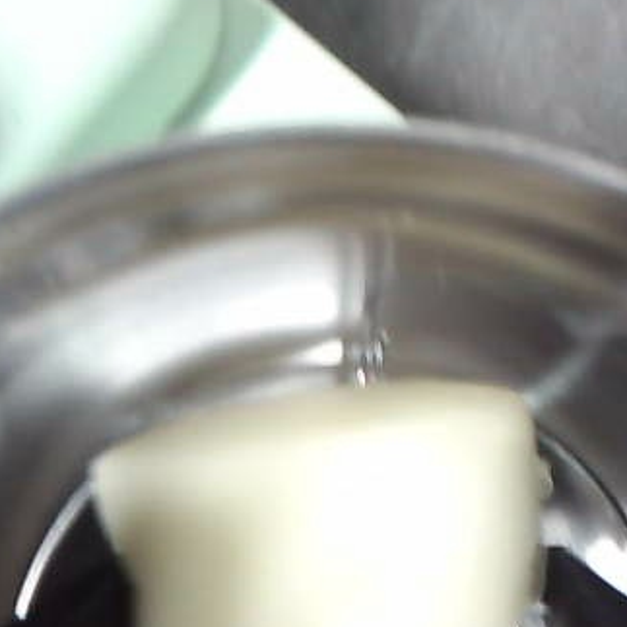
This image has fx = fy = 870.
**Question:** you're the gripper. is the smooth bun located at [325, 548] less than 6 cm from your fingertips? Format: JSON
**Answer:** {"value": true}

